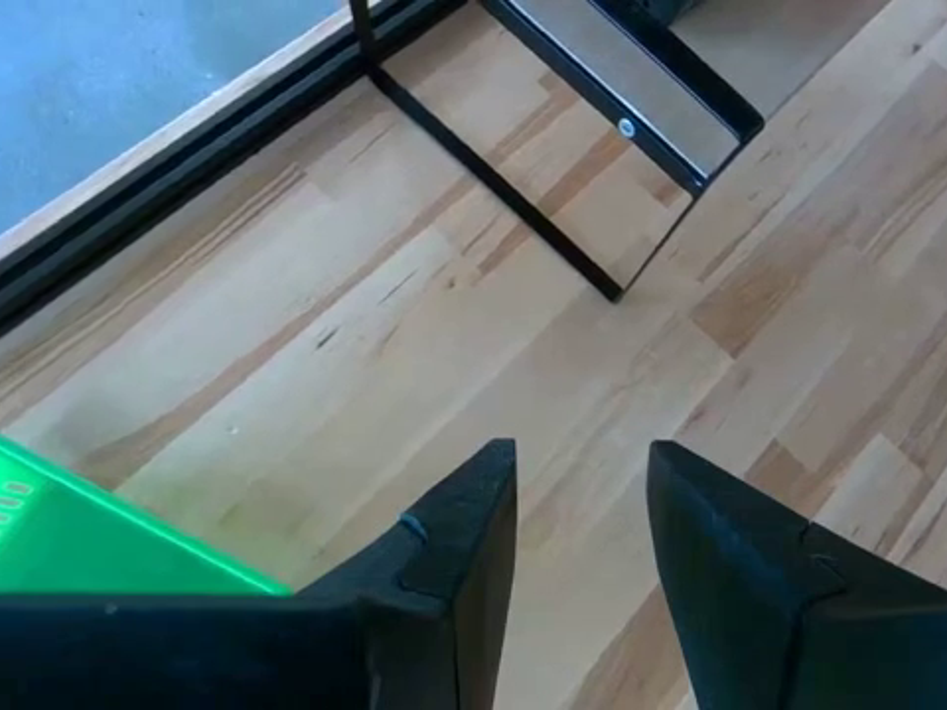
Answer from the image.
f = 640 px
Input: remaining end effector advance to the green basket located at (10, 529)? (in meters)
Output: 0.145
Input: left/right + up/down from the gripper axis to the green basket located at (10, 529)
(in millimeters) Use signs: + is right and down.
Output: (-247, 113)
